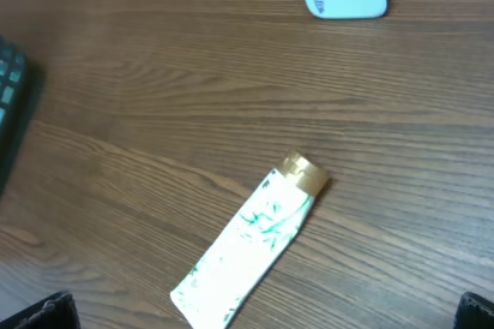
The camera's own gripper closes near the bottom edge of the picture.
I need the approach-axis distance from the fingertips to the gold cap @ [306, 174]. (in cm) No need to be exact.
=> 26 centimetres
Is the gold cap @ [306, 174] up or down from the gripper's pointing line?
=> Down
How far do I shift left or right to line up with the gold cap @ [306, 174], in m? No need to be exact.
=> Right: 0.04 metres
